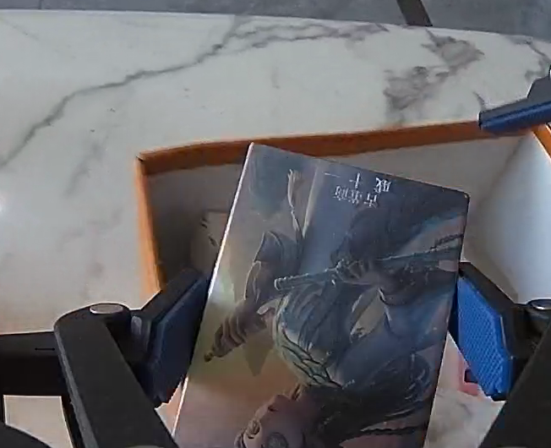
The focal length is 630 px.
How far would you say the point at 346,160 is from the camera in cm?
29.5

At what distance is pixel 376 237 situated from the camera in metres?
0.142

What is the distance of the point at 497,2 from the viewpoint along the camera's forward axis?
52.49 inches

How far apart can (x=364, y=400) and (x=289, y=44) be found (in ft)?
1.342

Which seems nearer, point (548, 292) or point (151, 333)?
point (151, 333)

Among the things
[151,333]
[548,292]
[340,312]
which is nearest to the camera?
[151,333]

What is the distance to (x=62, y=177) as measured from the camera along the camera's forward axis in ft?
1.259

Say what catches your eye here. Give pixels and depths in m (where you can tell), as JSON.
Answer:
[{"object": "open orange box", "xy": [330, 143]}, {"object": "dark illustrated cover", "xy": [342, 282], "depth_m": 0.137}]

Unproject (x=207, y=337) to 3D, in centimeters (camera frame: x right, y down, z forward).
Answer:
(-1.5, 2.5, 13.5)

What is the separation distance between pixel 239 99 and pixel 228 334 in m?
0.333

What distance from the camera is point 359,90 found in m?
0.474

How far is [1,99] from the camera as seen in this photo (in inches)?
16.22

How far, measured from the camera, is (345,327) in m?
0.131

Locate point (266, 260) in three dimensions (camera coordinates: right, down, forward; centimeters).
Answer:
(-0.2, 0.8, 14.0)

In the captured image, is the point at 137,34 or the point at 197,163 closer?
the point at 197,163

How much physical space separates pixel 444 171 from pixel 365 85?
17.2cm

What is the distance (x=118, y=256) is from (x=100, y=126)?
0.338 ft

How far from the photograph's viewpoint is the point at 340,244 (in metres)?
0.141
